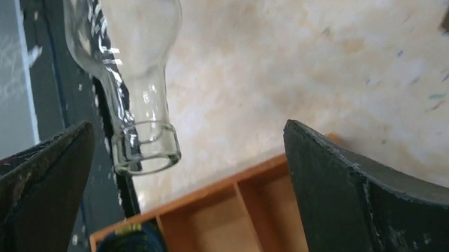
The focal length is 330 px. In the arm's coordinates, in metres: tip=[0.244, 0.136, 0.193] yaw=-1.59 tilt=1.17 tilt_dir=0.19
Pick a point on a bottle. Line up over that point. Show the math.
Bottle: at (121, 32)
Spot straight below the gripper: (279, 148)
Gap right in the image: about -0.031 m
Gap up in the image: about 0.048 m
Image right, in the arm's axes = (cos(yaw), sin(yaw)) = (cos(-1.59), sin(-1.59)) = (-0.019, -1.000)
Image up, in the arm's axes = (-sin(yaw), cos(yaw)) = (1.000, -0.019)
Move = gap right * image right + gap up * image up = -0.031 * (-0.019, -1.000) + 0.048 * (1.000, -0.019) = (0.049, 0.030) m
New position = tip + move = (0.244, 0.136) + (0.049, 0.030) = (0.293, 0.166) m
Distance to move = sqrt(0.049^2 + 0.030^2) = 0.057 m
Already lined up (within 0.02 m)? 0.057 >= 0.02, so no
